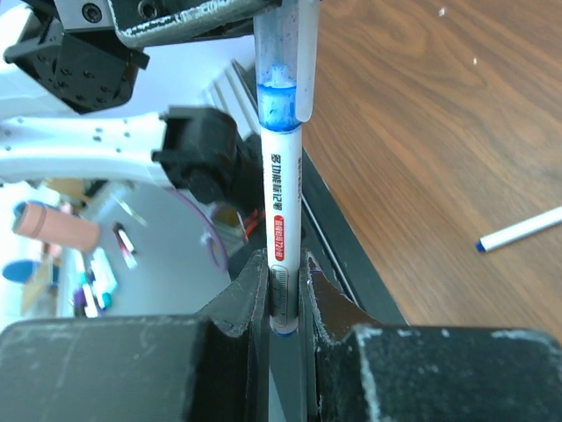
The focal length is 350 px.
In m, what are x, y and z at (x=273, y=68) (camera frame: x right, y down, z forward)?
(-0.003, -0.034, 0.080)

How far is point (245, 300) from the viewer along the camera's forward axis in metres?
0.091

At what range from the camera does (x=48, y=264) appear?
6.551 ft

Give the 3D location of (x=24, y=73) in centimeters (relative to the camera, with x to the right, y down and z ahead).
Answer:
(-17.1, -9.2, 22.1)

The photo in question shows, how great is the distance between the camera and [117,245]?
0.641 metres

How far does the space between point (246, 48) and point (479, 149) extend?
0.448 metres

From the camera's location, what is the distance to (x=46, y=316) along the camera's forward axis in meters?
1.982

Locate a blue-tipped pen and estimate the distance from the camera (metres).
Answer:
[520,229], 0.261 metres

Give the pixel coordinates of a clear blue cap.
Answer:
[281, 75]

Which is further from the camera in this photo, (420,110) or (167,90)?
(167,90)

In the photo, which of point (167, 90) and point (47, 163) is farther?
point (167, 90)

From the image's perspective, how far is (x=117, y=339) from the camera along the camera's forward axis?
0.109ft

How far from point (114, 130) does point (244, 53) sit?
34.8 cm

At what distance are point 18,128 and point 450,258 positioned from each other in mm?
423

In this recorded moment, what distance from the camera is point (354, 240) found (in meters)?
0.355

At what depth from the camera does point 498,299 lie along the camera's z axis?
260 mm

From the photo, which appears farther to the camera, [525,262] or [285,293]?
[525,262]

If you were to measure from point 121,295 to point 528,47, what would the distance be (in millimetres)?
633

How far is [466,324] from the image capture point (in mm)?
268
